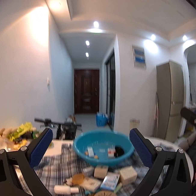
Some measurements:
The surface at (106, 174) sits 0.28 m from the camera.
The depth of the surface at (113, 77) is 2.58 m.
Looking through the camera, the surface at (130, 103) is about 1.76 m away.
